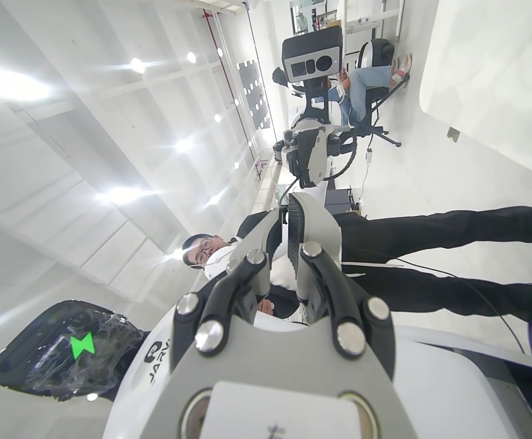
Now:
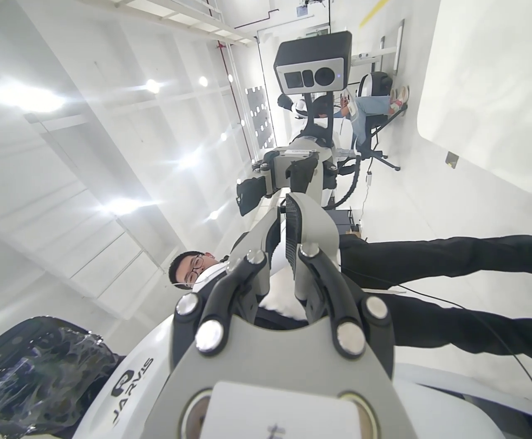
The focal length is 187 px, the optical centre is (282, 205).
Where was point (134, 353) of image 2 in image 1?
[157, 328]
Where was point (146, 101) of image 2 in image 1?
[133, 83]
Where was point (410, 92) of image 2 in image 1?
[412, 61]
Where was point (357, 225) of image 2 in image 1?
[357, 204]
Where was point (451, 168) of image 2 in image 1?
[453, 142]
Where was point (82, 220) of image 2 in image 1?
[84, 210]
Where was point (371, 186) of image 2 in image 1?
[371, 164]
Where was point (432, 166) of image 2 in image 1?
[434, 141]
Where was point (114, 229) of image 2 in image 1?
[117, 218]
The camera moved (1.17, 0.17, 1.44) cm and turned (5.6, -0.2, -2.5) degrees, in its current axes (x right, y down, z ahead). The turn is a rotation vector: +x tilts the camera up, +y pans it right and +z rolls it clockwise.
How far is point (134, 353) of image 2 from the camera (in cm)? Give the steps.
Match in image 1: (157, 328)
Lens distortion: small
Without the rotation = (157, 328) rotated by (-5.6, 0.2, 2.5) degrees = (143, 350)
Shift in x = 143 - 134 = 9 px, too small to triangulate
Depth: about 34.7 cm
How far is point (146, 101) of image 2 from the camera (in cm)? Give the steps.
Match in image 1: (133, 83)
Lens distortion: small
Without the rotation = (133, 83) rotated by (-5.6, 0.2, 2.5) degrees = (147, 102)
Shift in x = 147 - 146 = 1 px, too small to triangulate
Depth: about 303.0 cm
